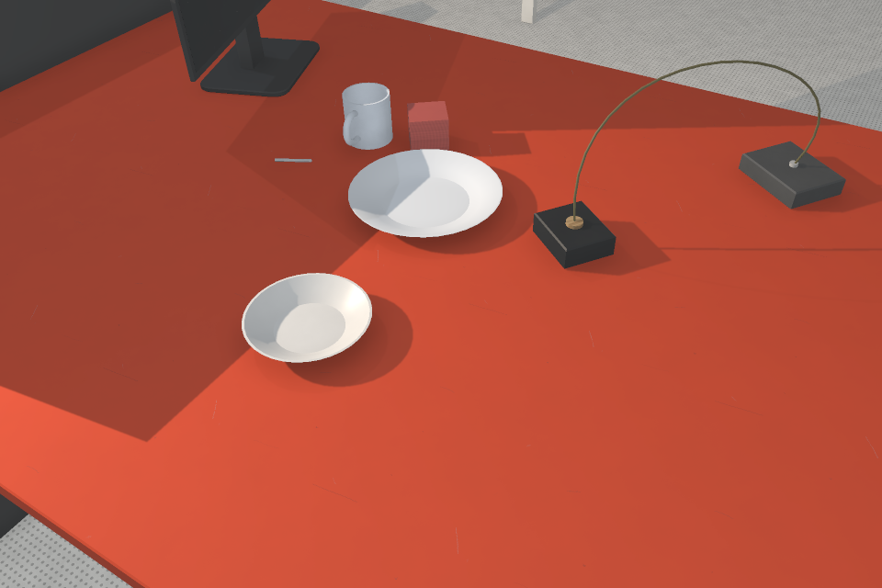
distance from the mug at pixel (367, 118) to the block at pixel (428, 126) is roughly 0.10m
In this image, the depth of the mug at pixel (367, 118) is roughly 1.23m.
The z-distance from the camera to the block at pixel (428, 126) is 1.21m.
